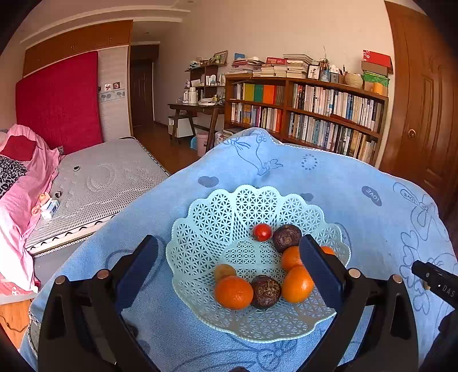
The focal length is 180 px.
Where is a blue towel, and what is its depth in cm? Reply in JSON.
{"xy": [368, 202], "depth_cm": 32.3}
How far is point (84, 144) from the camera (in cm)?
218.9
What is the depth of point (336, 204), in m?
0.320
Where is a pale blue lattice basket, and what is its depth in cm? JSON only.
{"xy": [213, 235], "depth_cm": 23.7}
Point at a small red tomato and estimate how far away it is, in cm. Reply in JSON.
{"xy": [261, 231], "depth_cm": 23.7}
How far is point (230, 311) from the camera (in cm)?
14.8
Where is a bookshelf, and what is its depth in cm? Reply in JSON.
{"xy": [288, 83], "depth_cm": 119.1}
